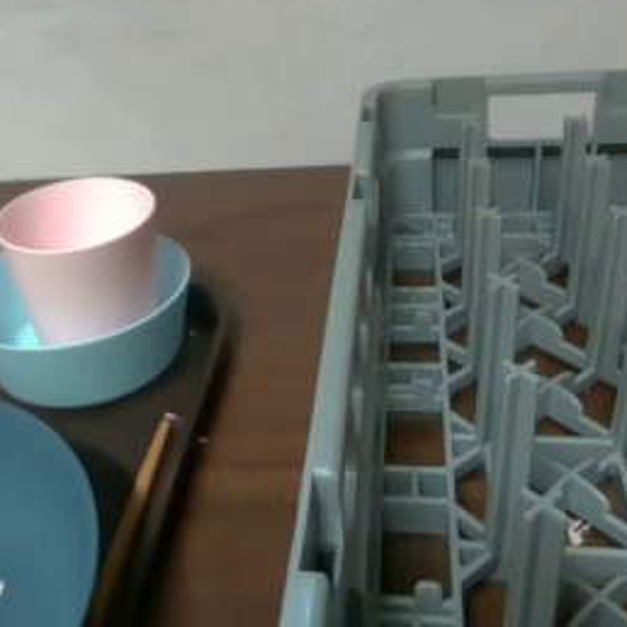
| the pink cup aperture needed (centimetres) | 6.5 |
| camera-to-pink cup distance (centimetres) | 39.1 |
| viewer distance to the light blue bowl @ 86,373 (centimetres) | 36.1 |
